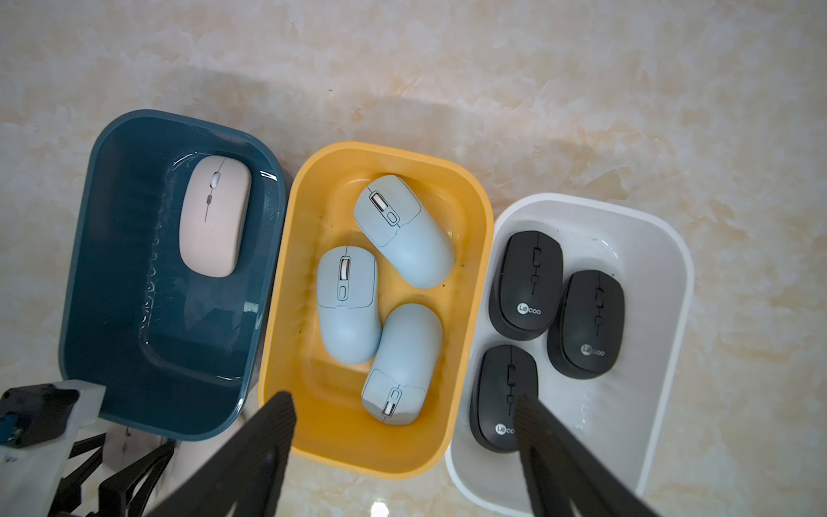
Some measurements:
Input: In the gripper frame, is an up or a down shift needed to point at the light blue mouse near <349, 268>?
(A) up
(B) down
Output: (B)
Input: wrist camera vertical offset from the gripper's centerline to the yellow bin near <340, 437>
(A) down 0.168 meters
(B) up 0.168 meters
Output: (A)
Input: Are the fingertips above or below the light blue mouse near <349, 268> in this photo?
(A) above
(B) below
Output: (B)
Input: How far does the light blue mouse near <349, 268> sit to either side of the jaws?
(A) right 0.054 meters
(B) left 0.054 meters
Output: (B)
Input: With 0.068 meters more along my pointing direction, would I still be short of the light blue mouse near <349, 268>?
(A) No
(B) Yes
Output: (B)
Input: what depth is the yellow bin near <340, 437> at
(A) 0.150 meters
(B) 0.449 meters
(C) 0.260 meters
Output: (C)
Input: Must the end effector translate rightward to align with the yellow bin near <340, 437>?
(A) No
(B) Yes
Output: (A)
